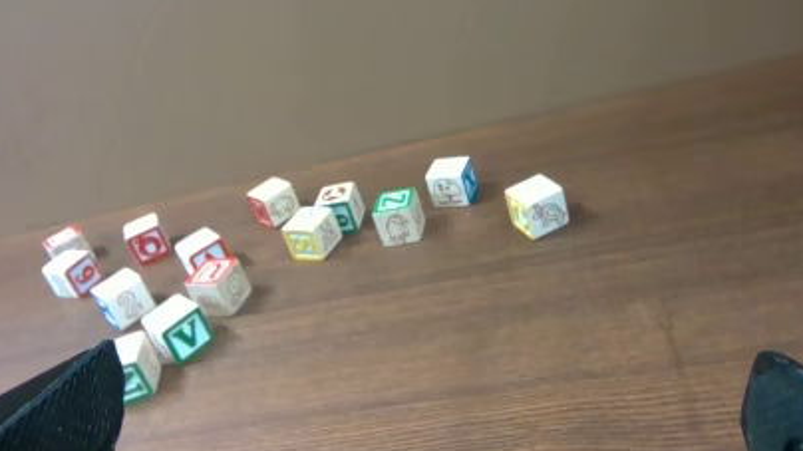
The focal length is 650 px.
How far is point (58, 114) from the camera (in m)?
0.649
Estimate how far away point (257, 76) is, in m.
0.626
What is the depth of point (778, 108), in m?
0.518
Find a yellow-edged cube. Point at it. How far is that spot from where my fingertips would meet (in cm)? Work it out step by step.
Where the fingertips would meet: pixel (431, 381), depth ≈ 9.5 cm
Yellow-edged cube: pixel (537, 205), depth ≈ 43.5 cm
Ahead = object depth - fingertip depth = 43.5 - 9.5 = 34.0 cm
Right of the fingertips ≈ 7.1 cm
Down from the fingertips ≈ 0.6 cm
Distance = √(ahead² + right² + down²) = √(34.0² + 7.1² + 0.6²) = 34.7 cm
